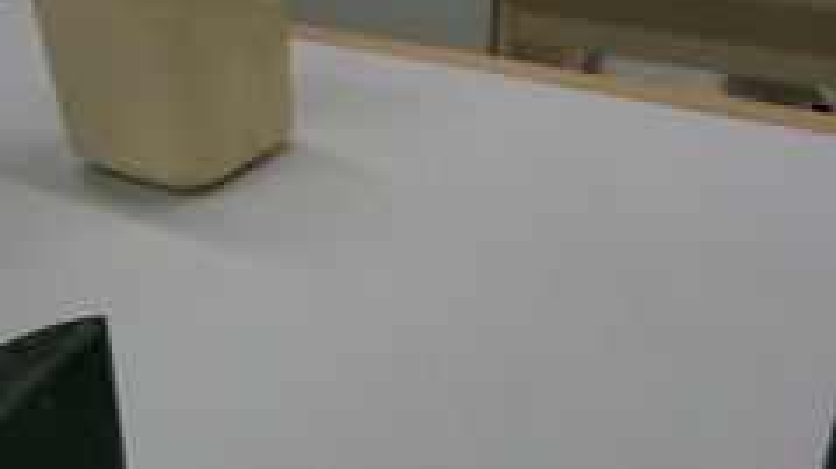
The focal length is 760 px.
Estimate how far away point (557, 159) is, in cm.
35.1
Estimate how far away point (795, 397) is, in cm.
21.7
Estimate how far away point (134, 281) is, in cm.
26.7
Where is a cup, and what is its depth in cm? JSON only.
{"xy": [159, 26], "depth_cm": 27.6}
